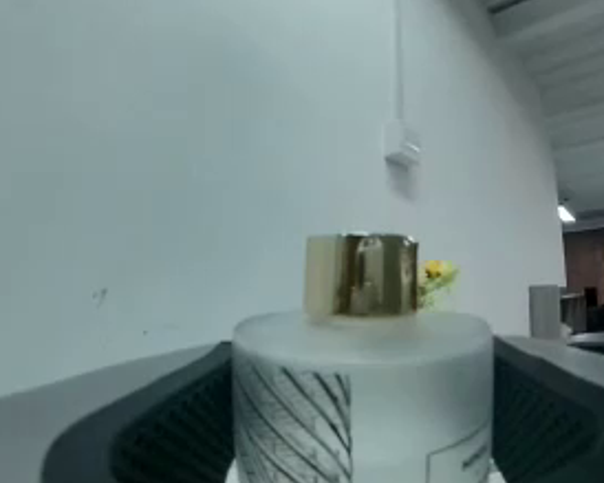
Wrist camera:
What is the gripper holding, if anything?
A frosted bottle with a gold cap
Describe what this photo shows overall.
A pale frosted bottle with a shiny gold cap sits between two dark gripper jaws in the foreground. Behind it is a plain light wall with a small white box mounted on it, and some yellow flowers peek out from behind the bottle. On the right, the view opens into a room with a ceiling light.
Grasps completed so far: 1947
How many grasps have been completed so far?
1947 grasps
How far is it from the point at (164, 296) over to the bottle located at (358, 473) (m)? A rough figure will do. Answer in JSON.
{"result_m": 0.39}
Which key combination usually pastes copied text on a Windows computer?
Ctrl+V
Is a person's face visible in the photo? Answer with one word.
No
Measure how far the point at (272, 23) and the point at (168, 80) are from each other. Use m. A rough figure will do. Answer in JSON.
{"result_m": 0.23}
